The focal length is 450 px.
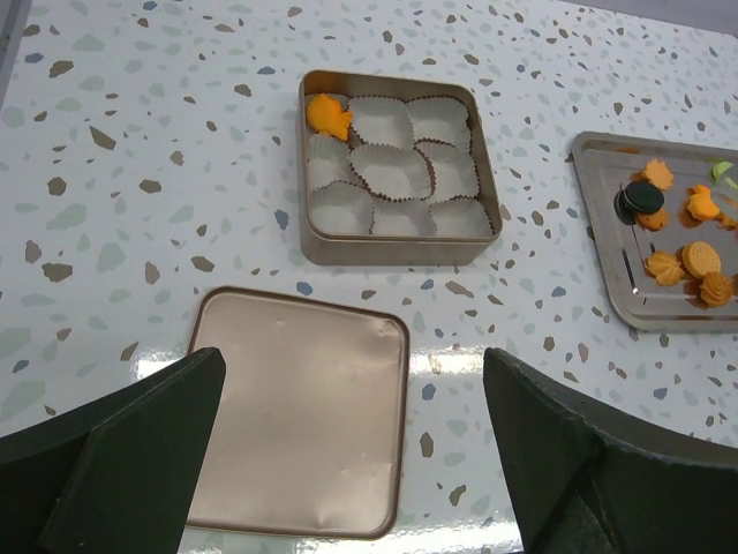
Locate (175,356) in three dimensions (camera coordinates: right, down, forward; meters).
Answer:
(-0.163, 0.061, 0.365)

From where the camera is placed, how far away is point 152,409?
0.099 m

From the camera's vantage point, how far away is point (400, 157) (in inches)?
18.18

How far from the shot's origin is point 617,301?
479 mm

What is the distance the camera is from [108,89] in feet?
1.436

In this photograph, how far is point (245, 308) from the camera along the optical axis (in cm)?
39.0

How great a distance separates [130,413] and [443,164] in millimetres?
429

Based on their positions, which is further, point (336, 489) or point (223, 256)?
point (223, 256)

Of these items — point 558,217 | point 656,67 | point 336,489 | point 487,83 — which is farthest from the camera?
point 656,67

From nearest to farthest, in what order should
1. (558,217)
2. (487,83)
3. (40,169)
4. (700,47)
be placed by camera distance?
(40,169)
(558,217)
(487,83)
(700,47)

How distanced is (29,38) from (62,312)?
0.289 meters

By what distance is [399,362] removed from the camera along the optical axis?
0.405 metres

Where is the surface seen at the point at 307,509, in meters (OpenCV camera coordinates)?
(-0.053, 0.177, 0.346)

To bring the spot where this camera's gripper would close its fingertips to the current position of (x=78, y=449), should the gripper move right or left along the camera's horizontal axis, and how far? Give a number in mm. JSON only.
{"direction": "left", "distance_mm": 42}

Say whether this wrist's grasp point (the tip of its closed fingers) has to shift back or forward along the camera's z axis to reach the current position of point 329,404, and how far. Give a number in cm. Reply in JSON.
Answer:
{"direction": "forward", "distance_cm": 23.0}

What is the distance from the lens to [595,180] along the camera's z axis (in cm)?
55.0

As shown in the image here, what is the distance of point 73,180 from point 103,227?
2.16 inches

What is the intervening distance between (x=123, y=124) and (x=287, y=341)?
26.5cm

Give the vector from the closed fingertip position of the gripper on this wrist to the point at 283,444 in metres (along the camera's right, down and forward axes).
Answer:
(-0.066, 0.107, 0.210)

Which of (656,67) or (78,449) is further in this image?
(656,67)

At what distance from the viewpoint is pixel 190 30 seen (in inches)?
19.20

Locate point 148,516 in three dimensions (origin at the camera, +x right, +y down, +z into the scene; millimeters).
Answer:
(-50, 52, 97)

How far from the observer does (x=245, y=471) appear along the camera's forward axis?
345 millimetres

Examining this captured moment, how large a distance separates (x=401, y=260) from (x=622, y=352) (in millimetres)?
255

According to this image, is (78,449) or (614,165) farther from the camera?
(614,165)

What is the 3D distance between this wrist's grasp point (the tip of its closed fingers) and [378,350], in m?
0.259

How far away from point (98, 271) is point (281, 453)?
0.704 ft
